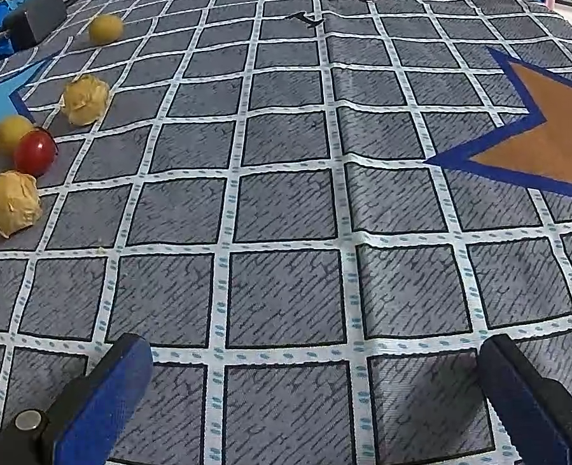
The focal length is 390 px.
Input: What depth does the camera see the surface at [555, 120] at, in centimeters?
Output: 16.6cm
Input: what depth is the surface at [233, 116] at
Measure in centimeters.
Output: 18.5cm
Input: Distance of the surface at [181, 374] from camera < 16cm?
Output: Yes
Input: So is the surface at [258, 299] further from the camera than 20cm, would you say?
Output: No
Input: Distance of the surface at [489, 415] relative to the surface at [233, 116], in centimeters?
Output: 16.6cm
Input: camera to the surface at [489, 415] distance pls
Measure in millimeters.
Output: 96mm
